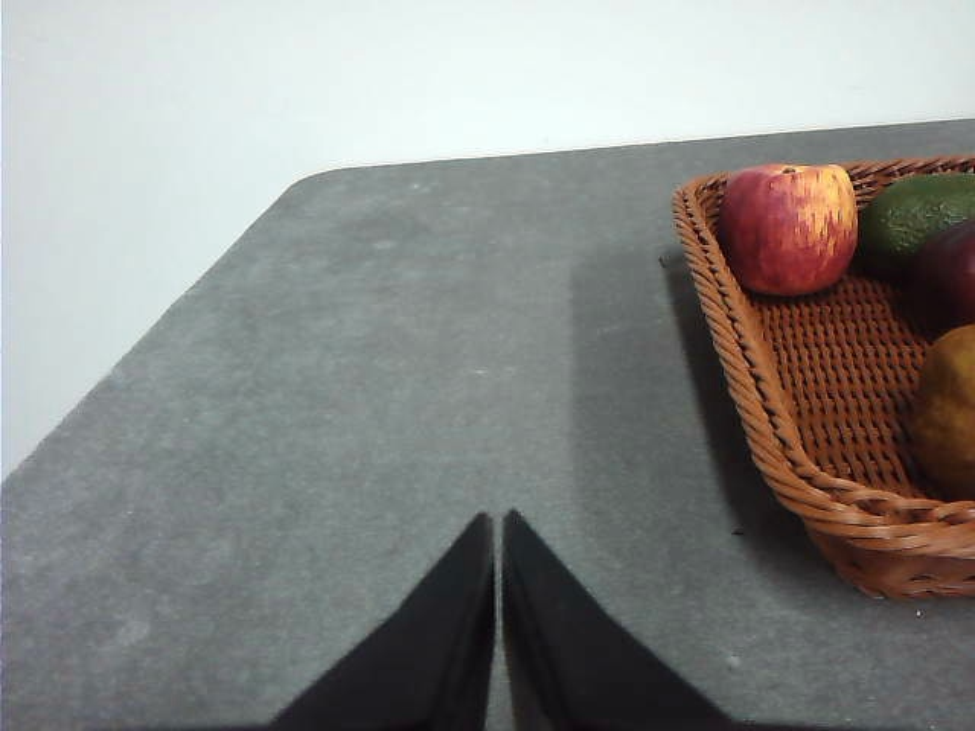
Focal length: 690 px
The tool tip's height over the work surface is 113 millimeters.
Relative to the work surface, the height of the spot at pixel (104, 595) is 0 millimeters.
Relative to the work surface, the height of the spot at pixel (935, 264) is 48 millimeters.
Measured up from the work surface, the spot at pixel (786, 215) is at 66 millimeters.
